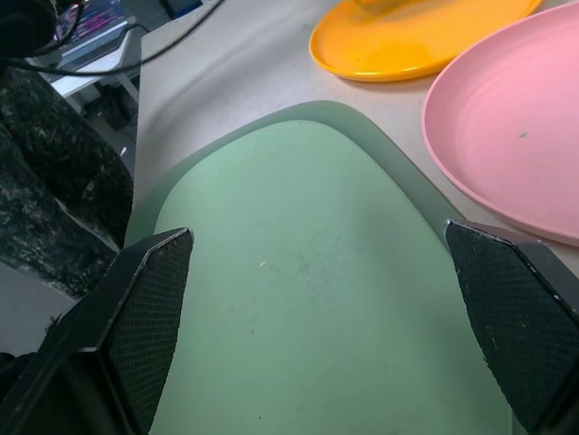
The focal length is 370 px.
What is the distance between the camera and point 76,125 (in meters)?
0.894

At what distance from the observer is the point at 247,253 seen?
0.236m

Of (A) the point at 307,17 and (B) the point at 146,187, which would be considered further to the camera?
(A) the point at 307,17

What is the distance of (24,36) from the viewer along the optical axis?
33.3cm

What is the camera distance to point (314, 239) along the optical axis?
222 mm

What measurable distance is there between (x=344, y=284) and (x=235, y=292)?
6.6cm

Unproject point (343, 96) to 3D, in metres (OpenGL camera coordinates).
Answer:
(0.045, 0.100, -0.308)

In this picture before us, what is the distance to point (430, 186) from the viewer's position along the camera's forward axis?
21.2 centimetres

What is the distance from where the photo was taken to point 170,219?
0.946 ft

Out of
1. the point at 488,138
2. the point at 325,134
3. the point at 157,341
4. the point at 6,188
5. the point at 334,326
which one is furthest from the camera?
the point at 6,188

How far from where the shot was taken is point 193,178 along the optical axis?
31.0cm

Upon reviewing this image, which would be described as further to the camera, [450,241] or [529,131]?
[529,131]

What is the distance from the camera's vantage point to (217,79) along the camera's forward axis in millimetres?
432

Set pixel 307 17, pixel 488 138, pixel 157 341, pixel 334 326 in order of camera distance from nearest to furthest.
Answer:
pixel 157 341
pixel 334 326
pixel 488 138
pixel 307 17

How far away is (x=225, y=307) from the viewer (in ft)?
0.712

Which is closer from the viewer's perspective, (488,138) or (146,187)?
(488,138)

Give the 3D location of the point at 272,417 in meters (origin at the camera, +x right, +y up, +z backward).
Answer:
(-0.007, -0.090, -0.168)

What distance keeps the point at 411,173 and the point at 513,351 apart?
16.3 centimetres

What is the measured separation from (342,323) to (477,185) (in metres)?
0.102

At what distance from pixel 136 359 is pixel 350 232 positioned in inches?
6.39

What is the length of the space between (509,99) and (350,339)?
17.8 centimetres

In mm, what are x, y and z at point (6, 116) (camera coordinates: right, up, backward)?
(-576, 205, -742)
